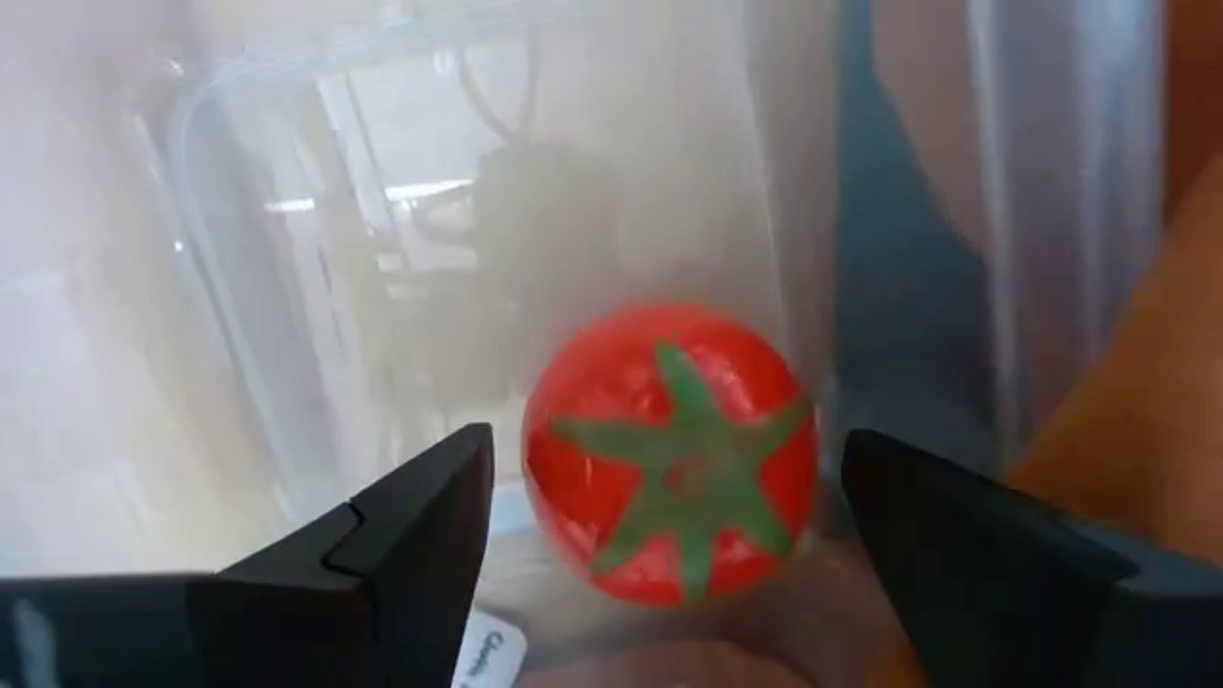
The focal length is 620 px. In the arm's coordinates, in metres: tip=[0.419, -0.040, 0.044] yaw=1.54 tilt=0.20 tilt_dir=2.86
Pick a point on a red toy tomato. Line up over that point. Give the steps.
Red toy tomato: at (669, 427)
Where the gripper would land: (665, 455)
Offset right in the image ≈ 0.000 m
Offset up in the image ≈ 0.007 m
Image right, in the arm's axes = (cos(yaw), sin(yaw)) = (cos(1.54), sin(1.54)) = (0.031, 1.000)
Image up, in the arm's axes = (-sin(yaw), cos(yaw)) = (-1.000, 0.031)
Move = offset right × image right + offset up × image up = 0.000 × (0.031, 1.000) + 0.007 × (-1.000, 0.031) = (-0.007, 0.000) m
Goal = tip + move = (0.419, -0.040) + (-0.007, 0.000) = (0.412, -0.040) m
Length of the move = √((-0.007)² + 0.000²) = 0.007 m
Lined up before moving (within 0.02 m)? 0.007 < 0.02, so yes
